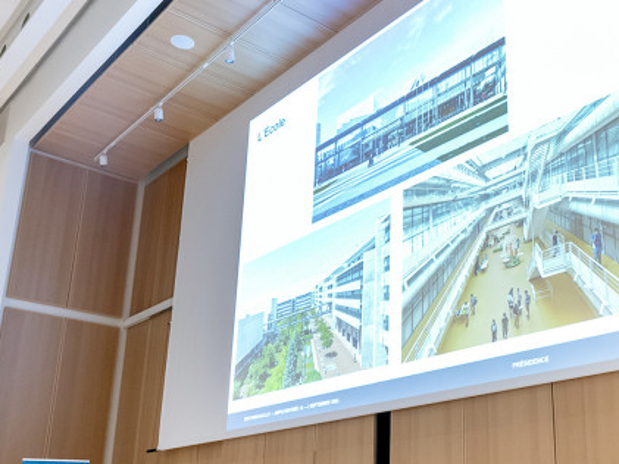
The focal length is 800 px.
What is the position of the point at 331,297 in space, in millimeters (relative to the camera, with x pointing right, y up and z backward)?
(175, -507, -6205)

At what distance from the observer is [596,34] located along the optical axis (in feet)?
15.4

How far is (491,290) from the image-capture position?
4.88 metres

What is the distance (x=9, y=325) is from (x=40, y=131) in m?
2.28

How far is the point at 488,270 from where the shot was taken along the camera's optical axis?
4.95 meters

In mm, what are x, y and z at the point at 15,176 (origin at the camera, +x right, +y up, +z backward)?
(-3401, 628, -9890)

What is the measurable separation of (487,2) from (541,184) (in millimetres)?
1548

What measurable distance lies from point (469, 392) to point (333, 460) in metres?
1.81

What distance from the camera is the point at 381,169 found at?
6079mm

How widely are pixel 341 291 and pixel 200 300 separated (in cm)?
235

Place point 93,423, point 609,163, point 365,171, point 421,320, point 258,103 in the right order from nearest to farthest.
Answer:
1. point 609,163
2. point 421,320
3. point 365,171
4. point 258,103
5. point 93,423

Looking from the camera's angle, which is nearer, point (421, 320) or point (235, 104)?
point (421, 320)

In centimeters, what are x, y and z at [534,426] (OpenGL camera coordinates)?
(138, -120, -476)

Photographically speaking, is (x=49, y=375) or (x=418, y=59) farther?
(x=49, y=375)

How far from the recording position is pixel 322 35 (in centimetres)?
755

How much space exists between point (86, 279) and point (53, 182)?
1250 millimetres

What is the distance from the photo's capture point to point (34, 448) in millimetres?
9207

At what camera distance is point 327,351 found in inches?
240

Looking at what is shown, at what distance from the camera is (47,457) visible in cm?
926

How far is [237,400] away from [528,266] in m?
3.28

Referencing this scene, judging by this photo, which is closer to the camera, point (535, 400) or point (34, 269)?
point (535, 400)

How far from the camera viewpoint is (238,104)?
869 cm

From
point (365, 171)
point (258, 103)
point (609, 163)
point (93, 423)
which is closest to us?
point (609, 163)
